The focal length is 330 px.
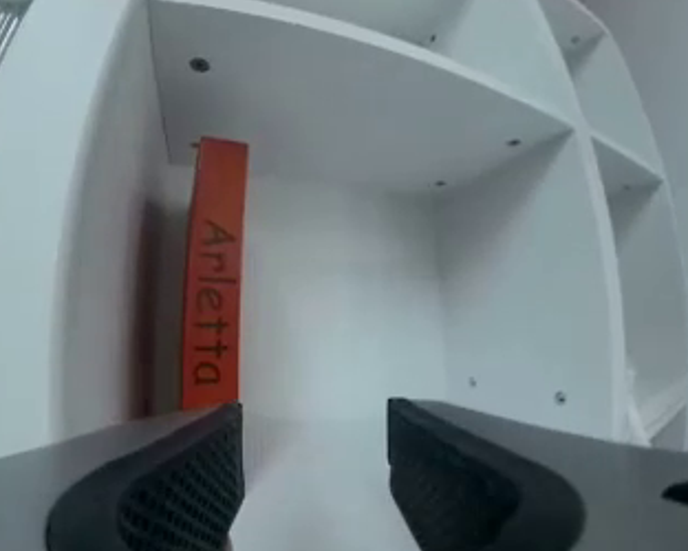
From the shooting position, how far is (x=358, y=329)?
1.398 feet

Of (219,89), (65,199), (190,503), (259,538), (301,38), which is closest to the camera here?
(190,503)

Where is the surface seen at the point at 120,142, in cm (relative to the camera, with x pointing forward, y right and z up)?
(15.4, -12.5, 7.4)

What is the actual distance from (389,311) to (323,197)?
178 millimetres

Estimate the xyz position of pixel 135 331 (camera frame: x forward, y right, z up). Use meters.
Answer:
(0.235, -0.164, -0.047)

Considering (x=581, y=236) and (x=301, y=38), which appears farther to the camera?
(x=581, y=236)

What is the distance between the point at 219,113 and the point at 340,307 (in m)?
0.265

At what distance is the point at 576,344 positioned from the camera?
0.967 feet

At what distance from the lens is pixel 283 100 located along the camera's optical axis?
260 mm

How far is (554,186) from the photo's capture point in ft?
1.041

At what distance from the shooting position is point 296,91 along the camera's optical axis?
250 mm

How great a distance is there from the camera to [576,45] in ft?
1.604

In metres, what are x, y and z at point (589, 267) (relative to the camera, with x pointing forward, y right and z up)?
(0.285, 0.238, 0.004)

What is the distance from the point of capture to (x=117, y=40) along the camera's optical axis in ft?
0.393

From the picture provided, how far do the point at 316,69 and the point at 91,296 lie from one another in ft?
0.706

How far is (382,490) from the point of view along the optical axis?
0.406 metres

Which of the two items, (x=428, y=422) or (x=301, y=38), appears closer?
(x=428, y=422)

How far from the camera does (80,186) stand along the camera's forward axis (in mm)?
111

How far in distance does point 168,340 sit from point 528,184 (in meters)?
0.437

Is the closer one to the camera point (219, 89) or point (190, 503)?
point (190, 503)

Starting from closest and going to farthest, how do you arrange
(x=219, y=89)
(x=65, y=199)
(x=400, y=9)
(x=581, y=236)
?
(x=65, y=199), (x=219, y=89), (x=581, y=236), (x=400, y=9)

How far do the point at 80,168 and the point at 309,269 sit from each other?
0.310 metres

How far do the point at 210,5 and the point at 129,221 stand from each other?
151mm
